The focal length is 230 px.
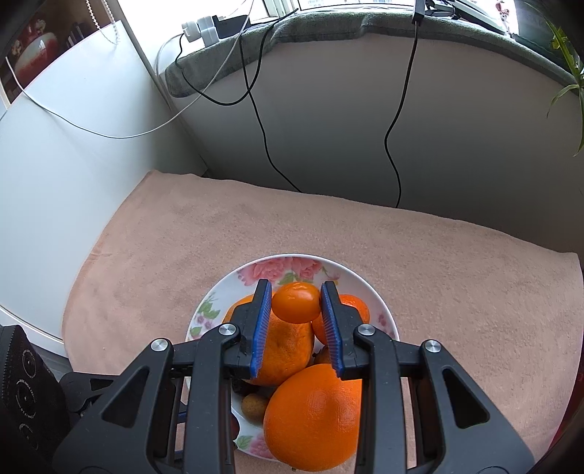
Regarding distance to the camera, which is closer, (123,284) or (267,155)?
(123,284)

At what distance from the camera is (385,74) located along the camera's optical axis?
0.704 ft

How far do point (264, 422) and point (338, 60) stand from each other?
363 millimetres

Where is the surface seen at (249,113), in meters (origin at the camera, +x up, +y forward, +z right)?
(0.209, 0.360, -0.078)

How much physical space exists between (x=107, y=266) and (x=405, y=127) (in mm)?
544

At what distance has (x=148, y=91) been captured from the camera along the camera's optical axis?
0.362 m

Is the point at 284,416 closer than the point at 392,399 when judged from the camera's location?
No

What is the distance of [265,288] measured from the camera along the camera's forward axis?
0.110 meters

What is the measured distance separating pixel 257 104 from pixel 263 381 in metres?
0.380

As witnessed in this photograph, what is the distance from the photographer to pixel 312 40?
21.3 cm

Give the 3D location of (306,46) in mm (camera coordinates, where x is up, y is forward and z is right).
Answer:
(242, 223, 18)

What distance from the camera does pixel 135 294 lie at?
256mm

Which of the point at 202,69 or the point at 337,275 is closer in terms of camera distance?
the point at 337,275

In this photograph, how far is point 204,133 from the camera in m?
0.465

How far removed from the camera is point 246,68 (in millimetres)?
281

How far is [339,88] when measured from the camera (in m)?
0.259

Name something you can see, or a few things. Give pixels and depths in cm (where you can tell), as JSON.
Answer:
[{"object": "small tangerine", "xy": [296, 301], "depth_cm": 11.0}, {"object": "plate", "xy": [233, 285], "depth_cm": 19.5}, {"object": "white cabinet", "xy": [72, 153]}]

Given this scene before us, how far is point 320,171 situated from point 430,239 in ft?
0.846
